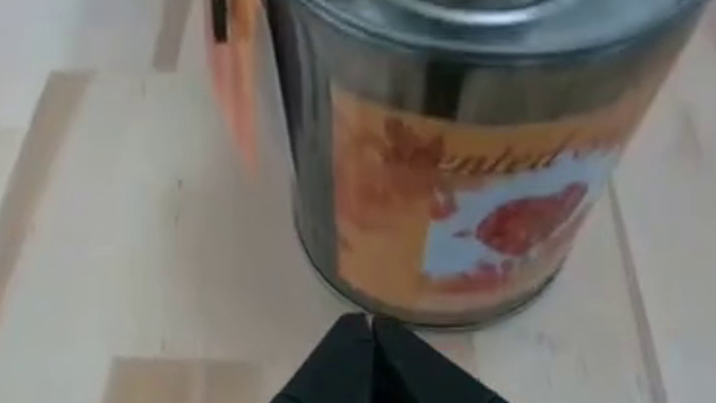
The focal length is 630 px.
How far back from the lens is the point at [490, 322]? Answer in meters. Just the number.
0.158
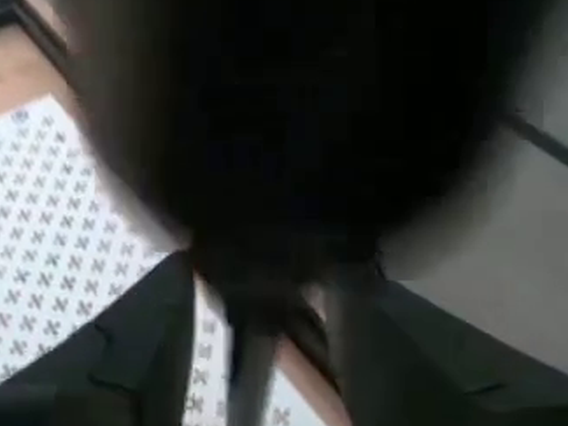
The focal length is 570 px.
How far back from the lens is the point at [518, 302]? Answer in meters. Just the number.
1.474
